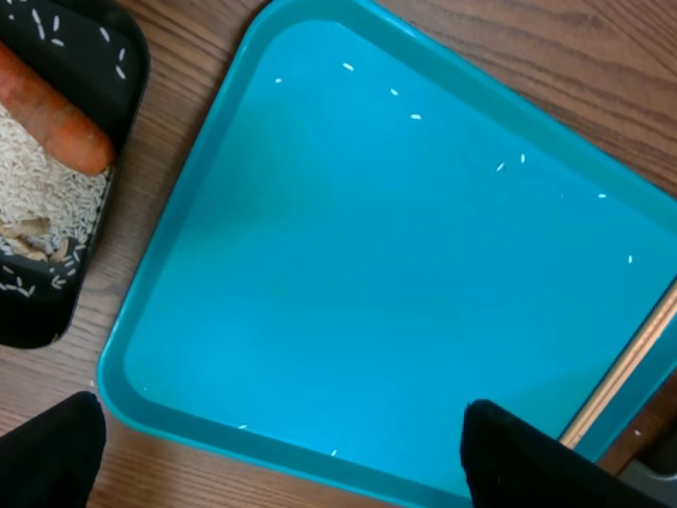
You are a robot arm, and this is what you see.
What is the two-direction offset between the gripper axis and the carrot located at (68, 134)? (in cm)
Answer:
10.7cm left and 2.7cm up
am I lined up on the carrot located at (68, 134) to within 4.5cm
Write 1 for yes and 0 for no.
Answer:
0
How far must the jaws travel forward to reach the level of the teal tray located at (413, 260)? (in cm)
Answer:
21.1cm
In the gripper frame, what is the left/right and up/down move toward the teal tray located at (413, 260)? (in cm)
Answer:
8.9cm right and 6.9cm down
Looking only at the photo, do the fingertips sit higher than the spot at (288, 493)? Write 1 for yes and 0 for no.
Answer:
1
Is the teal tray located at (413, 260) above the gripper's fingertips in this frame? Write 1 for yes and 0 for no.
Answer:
1
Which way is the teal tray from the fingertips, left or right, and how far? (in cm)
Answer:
8.9cm right
